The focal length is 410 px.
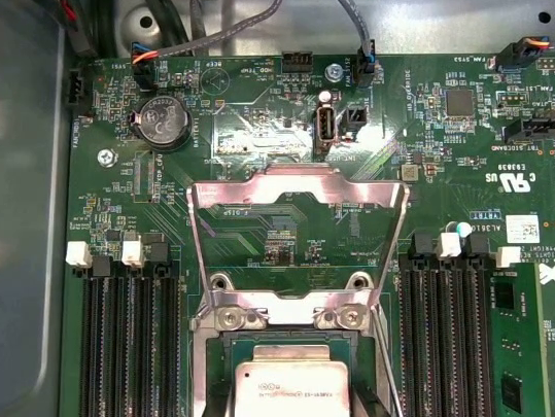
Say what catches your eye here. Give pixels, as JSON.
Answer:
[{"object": "thin silver square-frame cpu cover", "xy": [299, 193]}]

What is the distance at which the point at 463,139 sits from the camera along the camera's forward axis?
0.559ft

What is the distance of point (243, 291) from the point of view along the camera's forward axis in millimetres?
157

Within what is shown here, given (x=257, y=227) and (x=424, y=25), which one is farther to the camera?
(x=424, y=25)

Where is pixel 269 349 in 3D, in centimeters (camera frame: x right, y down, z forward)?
(-0.3, 5.3, 15.0)

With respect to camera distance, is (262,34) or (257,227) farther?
(262,34)

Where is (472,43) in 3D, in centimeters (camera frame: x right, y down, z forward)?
(9.0, -7.6, 19.2)

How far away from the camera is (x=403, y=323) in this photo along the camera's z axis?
6.18 inches

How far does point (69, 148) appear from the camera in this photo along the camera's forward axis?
0.555ft

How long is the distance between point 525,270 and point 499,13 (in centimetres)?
12.6

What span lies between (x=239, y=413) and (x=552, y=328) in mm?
126

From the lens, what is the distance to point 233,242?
163 mm

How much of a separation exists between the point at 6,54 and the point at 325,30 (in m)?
0.13

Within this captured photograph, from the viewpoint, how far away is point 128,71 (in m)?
0.17

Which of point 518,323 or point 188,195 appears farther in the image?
point 518,323

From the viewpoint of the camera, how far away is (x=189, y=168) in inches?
6.59

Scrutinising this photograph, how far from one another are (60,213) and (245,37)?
113 mm

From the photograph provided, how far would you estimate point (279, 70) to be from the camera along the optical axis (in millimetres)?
174
